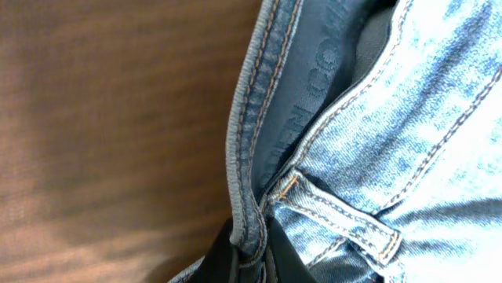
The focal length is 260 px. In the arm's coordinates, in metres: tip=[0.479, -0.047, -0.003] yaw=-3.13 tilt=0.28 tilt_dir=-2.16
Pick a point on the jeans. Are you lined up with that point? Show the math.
Jeans: pixel (365, 133)
Going straight down, the gripper lands at: (250, 231)
Error right in the image ~ 0.039 m
Error up in the image ~ 0.038 m
Image right, in the arm's axes = (cos(yaw), sin(yaw)) = (cos(-3.13), sin(-3.13)) = (-1.000, -0.012)
Image up, in the arm's axes = (-sin(yaw), cos(yaw)) = (0.012, -1.000)
Move = error right * image right + error up * image up = 0.039 * (-1.000, -0.012) + 0.038 * (0.012, -1.000) = (-0.039, -0.038) m
Target = tip + move = (0.479, -0.047) + (-0.039, -0.038) = (0.440, -0.085) m
Distance to move = sqrt((-0.039)**2 + (-0.038)**2) = 0.054 m
Lined up (within 0.02 m)? 0.054 >= 0.02, so no
